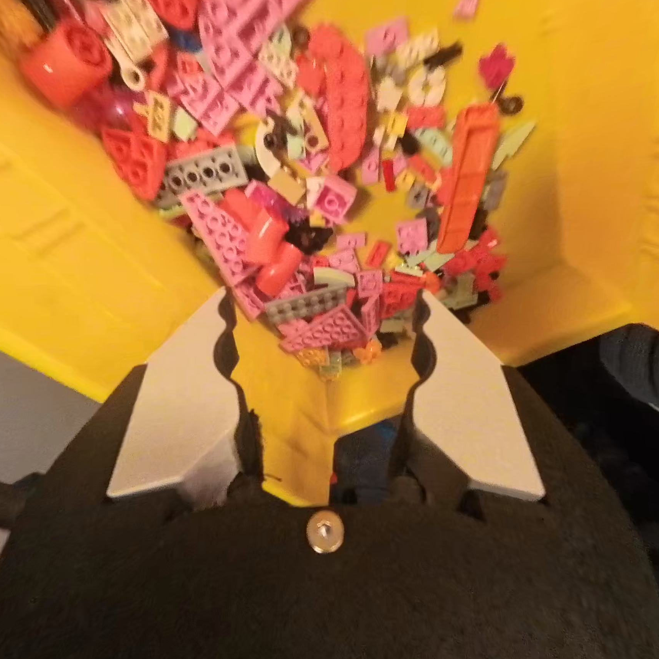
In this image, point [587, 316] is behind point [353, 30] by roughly 55 mm.
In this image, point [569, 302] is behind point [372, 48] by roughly 62 mm.
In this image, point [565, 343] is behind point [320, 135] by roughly 50 mm.
